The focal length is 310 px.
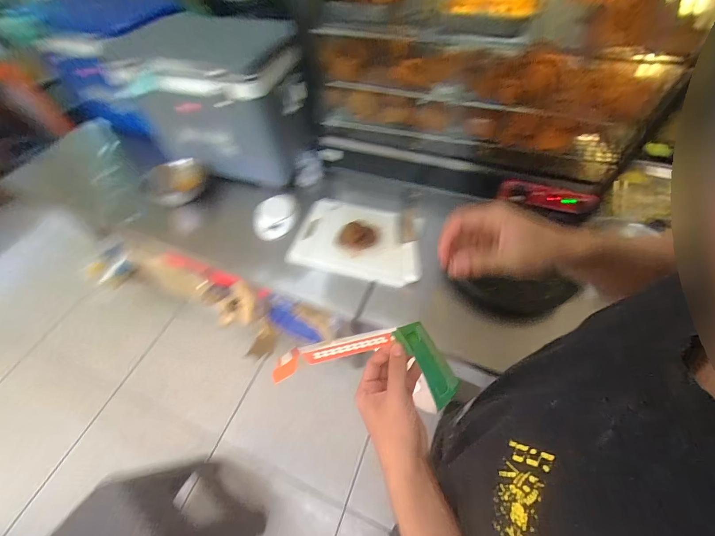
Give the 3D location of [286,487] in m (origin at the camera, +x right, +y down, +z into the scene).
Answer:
(-0.292, 0.906, 1.271)

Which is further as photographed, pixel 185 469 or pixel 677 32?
pixel 185 469

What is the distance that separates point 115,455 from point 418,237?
1.545 m

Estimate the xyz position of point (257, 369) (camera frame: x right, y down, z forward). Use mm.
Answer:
(-456, 462, 1406)

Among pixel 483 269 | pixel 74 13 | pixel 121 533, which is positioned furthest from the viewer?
pixel 74 13

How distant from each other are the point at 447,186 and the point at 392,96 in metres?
0.311

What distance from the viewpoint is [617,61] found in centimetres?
72.3

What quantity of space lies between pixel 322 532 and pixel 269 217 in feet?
4.075

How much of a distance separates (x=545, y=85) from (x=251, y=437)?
5.279 ft

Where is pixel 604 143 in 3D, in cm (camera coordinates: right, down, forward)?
(64.3, -32.3, 79.9)

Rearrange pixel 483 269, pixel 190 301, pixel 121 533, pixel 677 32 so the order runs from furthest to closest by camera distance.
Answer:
pixel 190 301
pixel 121 533
pixel 677 32
pixel 483 269

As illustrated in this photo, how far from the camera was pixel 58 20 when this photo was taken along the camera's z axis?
1.124 metres

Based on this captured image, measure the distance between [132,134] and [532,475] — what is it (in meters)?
1.361

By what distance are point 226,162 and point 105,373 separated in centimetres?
142.4

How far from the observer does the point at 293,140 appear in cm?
99.4

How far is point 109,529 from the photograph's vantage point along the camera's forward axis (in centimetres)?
75.8

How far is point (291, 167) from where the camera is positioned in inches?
41.86

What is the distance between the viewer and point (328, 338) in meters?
1.113

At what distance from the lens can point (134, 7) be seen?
3.566 feet

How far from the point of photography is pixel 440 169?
931 millimetres

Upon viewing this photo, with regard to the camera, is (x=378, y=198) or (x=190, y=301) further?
(x=190, y=301)

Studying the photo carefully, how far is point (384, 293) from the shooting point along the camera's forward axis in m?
0.816
